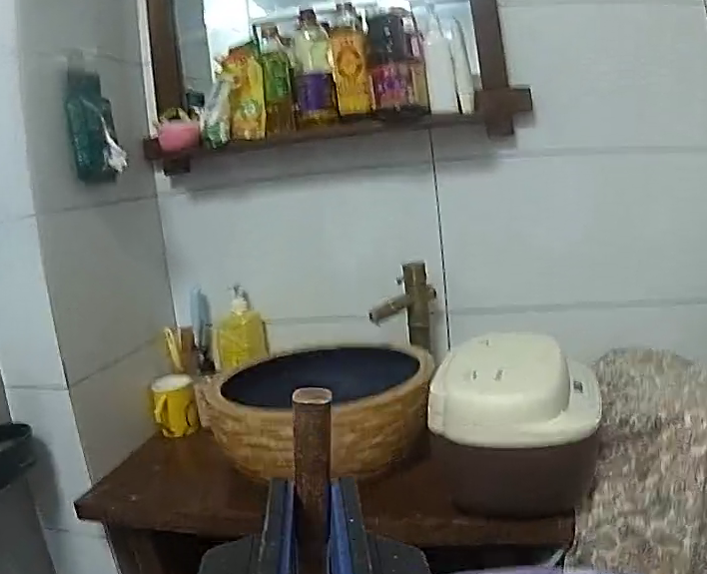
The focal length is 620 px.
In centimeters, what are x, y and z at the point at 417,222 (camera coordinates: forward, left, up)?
(118.4, -12.5, 12.6)

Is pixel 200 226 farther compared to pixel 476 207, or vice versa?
pixel 200 226

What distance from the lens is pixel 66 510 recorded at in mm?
997

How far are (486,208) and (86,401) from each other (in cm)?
81.7

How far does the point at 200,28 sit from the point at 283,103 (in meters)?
0.297

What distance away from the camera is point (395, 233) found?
1196mm

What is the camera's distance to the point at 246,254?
49.79 inches

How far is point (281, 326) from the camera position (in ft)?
4.190

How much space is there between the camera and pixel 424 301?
3.698 feet

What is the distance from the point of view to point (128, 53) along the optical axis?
46.33 inches

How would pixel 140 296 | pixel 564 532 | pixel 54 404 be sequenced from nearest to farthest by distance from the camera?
pixel 564 532, pixel 54 404, pixel 140 296

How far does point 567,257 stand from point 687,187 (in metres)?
0.286

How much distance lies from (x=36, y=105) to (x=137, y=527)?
2.362ft

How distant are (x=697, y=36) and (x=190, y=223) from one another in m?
1.121

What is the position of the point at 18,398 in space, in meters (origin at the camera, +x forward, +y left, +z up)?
(0.970, 0.598, -0.192)

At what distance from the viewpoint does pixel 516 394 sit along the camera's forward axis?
0.718 metres

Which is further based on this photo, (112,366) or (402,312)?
(402,312)

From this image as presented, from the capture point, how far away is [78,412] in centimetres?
96.6

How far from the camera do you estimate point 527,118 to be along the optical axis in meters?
1.104

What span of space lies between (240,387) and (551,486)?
22.07 inches

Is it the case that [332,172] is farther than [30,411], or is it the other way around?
[332,172]

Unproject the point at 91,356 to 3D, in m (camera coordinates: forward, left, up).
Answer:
(1.018, 0.465, -0.120)

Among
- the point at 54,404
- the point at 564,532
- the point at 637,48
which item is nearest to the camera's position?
the point at 564,532
